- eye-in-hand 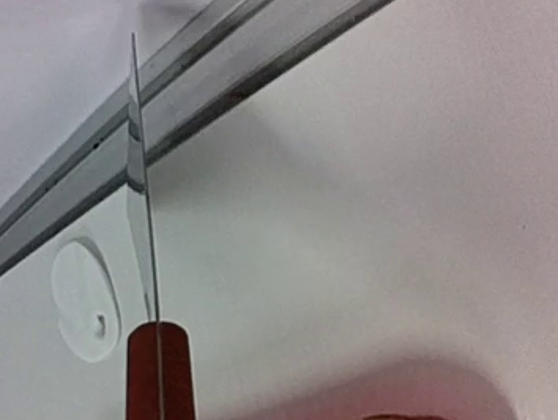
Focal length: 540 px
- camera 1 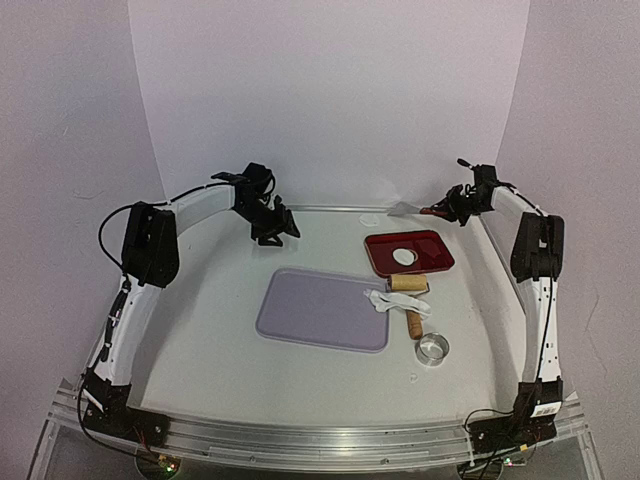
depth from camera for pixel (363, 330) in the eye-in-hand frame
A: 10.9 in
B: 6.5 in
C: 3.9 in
B: 6.5 in
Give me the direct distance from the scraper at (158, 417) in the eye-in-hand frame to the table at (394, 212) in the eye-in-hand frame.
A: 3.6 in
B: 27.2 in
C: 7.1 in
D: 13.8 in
A: 3.6 in
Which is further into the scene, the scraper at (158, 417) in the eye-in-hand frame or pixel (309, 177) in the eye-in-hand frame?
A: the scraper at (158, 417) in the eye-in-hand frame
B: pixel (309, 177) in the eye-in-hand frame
B: pixel (309, 177) in the eye-in-hand frame
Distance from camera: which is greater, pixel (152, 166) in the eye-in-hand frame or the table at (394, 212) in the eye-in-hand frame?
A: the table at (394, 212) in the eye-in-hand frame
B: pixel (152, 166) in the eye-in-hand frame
B: pixel (152, 166) in the eye-in-hand frame
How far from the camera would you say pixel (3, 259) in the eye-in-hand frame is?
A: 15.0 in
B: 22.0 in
A: 15.0 in
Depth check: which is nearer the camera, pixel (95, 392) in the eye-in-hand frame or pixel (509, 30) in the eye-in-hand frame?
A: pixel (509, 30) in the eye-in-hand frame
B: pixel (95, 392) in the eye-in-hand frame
A: pixel (509, 30) in the eye-in-hand frame
